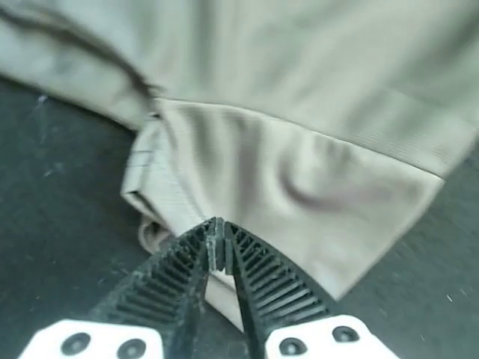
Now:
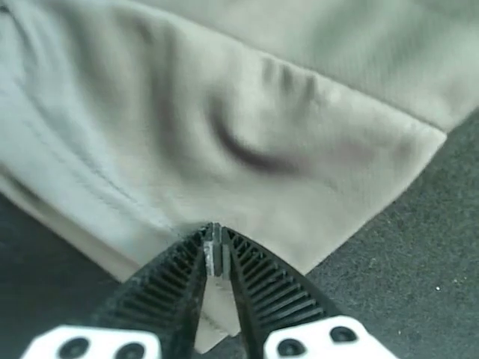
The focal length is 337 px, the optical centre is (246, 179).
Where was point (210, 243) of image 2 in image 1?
moved
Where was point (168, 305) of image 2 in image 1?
on the gripper
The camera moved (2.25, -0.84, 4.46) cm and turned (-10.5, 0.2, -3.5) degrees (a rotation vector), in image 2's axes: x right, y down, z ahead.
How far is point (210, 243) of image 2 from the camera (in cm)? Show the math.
Match in image 1: it moved, so can't triangulate
Depth by eye ≈ 12.0 cm
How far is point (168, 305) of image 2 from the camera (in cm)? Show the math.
Match in image 1: it moves with the camera, so can't triangulate
Depth by eye ≈ 8.9 cm
